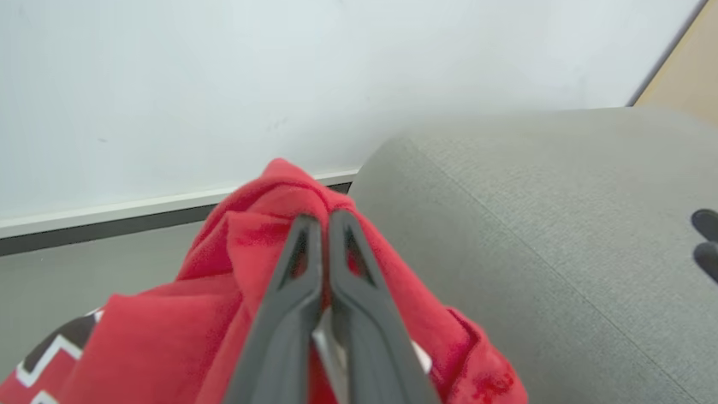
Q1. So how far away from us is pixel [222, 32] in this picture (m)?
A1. 0.581

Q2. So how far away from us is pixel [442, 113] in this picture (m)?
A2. 0.999

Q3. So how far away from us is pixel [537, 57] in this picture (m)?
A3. 1.078

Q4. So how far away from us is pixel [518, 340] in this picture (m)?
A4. 0.468

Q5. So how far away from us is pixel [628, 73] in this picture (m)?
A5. 1.361

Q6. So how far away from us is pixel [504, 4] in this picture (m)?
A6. 0.875

